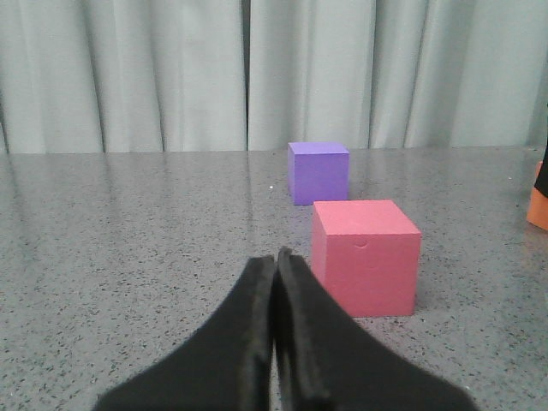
Q: Quick one: is the pink cube located at [366, 257] under 10 cm wide? Write 1 for yes and 0 for no.
A: 1
Q: The purple cube located at [318, 173] or the pink cube located at [366, 257]: which one is farther away from the camera?
A: purple cube
